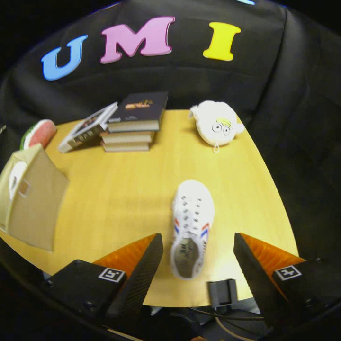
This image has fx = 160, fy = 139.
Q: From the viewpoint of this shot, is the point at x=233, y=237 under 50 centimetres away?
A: yes
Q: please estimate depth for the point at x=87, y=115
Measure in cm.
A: Around 76.3 centimetres.
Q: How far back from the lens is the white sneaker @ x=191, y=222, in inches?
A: Roughly 10.3 inches from the viewpoint.
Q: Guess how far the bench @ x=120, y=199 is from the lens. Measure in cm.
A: It's 38.6 centimetres away.
